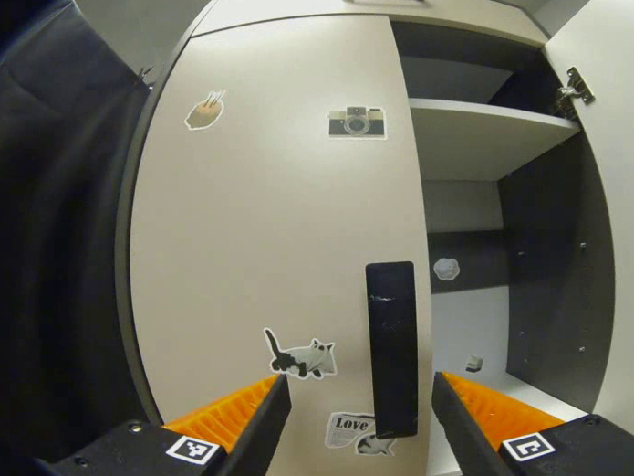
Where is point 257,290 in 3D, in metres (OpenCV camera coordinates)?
(-0.043, 0.042, 0.204)

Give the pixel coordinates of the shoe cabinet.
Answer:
[360,2]

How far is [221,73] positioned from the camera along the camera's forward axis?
0.785ft

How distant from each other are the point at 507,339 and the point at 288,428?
479mm

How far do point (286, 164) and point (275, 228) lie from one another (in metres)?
0.056

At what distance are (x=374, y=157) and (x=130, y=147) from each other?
230 mm

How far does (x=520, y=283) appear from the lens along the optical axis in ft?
1.365

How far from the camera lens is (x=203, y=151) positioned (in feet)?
0.737

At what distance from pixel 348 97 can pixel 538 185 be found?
13.30 inches

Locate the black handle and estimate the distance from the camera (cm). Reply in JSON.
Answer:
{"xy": [390, 344], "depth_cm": 16.1}

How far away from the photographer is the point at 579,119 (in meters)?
0.216

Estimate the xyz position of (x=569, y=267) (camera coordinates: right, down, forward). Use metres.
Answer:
(0.337, 0.042, 0.282)

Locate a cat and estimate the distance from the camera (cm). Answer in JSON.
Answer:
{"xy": [300, 355], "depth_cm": 19.6}

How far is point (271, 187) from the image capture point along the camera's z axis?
21.4 centimetres

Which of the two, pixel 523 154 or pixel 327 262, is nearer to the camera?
pixel 327 262

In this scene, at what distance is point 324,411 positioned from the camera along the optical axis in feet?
0.620

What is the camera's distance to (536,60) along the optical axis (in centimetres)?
25.2

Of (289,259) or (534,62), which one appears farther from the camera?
(534,62)

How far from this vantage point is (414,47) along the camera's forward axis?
0.304 m
